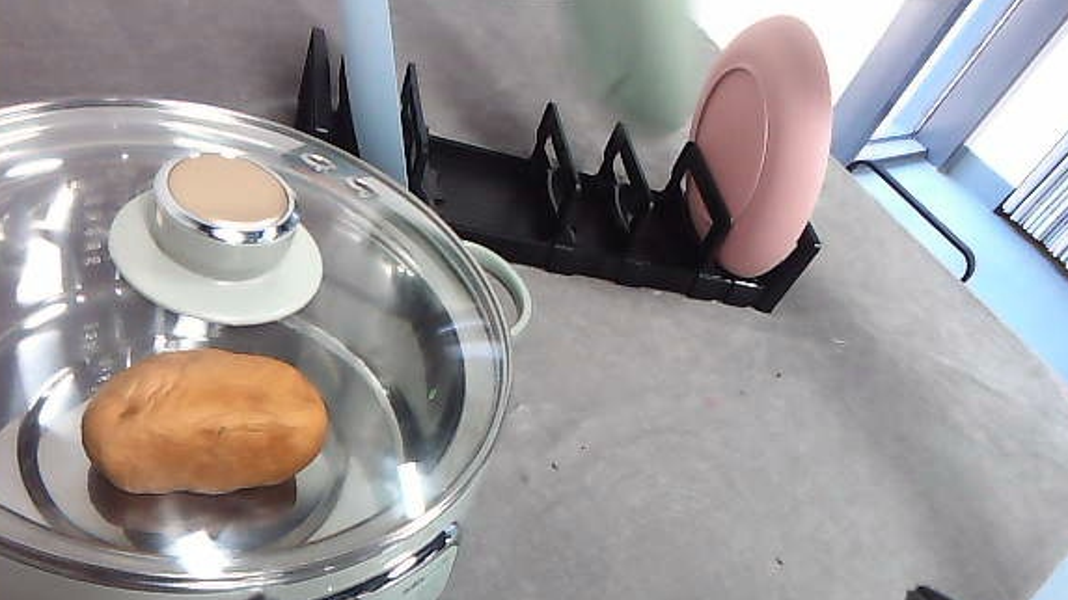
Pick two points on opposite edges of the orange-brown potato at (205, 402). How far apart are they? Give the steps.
True size ≈ 6.1 cm
Edge pixels: (205, 349), (205, 492)
Size in pixels = 492 - 349 = 143 px
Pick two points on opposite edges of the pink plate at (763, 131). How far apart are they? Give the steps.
True size ≈ 19.4 cm
Edge pixels: (761, 19), (761, 274)
Size in pixels = 274 - 19 = 255 px
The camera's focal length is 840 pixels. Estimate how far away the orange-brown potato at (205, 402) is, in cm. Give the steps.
Distance = focal length · true size / size in pixels = 840 · 6.1 / 143 = 35.8 cm
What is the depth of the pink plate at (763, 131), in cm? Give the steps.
Distance = focal length · true size / size in pixels = 840 · 19.4 / 255 = 63.9 cm
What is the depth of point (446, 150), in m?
0.689
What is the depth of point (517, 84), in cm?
83.5
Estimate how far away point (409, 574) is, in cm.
31.5
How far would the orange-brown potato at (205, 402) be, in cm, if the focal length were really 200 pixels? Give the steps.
Distance = focal length · true size / size in pixels = 200 · 6.1 / 143 = 8.5 cm
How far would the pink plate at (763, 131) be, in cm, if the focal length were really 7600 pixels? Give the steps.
Distance = focal length · true size / size in pixels = 7600 · 19.4 / 255 = 578.2 cm
